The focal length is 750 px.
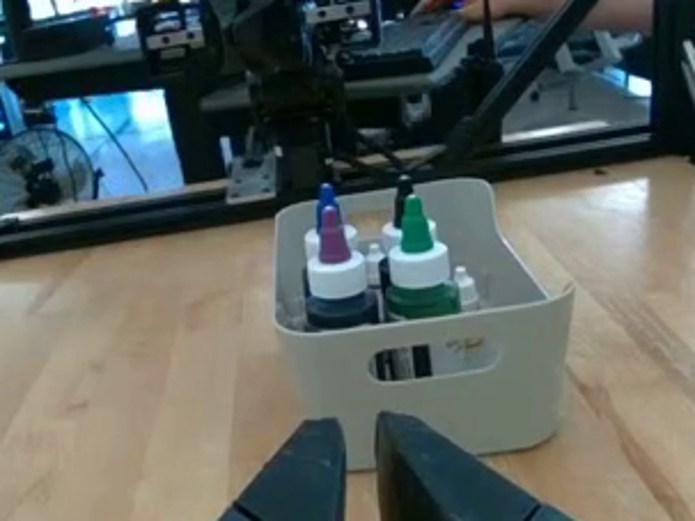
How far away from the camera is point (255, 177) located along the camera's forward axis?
81.2cm

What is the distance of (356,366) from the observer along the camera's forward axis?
0.339 metres

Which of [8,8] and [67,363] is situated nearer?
[67,363]

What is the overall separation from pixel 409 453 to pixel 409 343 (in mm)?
245

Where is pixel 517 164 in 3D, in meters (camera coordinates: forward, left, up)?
(0.788, -0.172, 0.098)

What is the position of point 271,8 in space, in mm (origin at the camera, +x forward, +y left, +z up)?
(542, 55, 181)

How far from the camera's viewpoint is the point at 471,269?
1.541 ft

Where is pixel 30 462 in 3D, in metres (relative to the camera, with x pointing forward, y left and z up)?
(0.408, 0.182, -0.116)

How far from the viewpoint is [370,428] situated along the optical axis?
1.166 feet

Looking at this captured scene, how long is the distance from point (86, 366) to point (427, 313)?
11.04 inches

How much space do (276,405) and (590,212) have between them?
363 millimetres

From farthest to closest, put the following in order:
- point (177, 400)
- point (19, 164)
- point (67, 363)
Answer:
point (19, 164), point (67, 363), point (177, 400)

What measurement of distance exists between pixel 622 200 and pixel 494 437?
389mm

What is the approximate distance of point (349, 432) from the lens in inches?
14.01

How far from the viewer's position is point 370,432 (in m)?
0.356

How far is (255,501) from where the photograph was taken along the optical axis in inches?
2.93

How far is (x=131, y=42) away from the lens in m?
1.255

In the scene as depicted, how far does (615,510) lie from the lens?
32.5cm

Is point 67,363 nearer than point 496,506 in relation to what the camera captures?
No

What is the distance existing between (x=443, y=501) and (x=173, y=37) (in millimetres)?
551

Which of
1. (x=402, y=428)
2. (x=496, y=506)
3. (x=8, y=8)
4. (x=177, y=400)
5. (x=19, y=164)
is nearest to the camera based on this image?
(x=496, y=506)

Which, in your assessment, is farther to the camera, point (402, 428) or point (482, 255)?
point (482, 255)

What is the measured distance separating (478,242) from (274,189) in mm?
353
